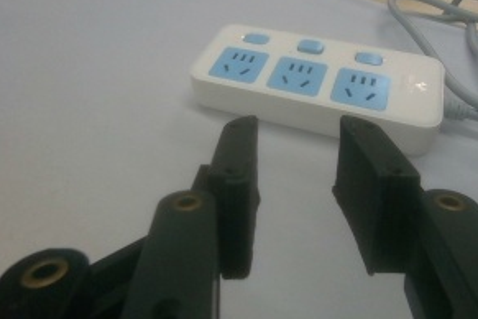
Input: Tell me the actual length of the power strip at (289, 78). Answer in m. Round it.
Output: around 0.16 m
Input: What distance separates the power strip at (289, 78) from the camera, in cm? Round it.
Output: The power strip at (289, 78) sits about 24 cm away.
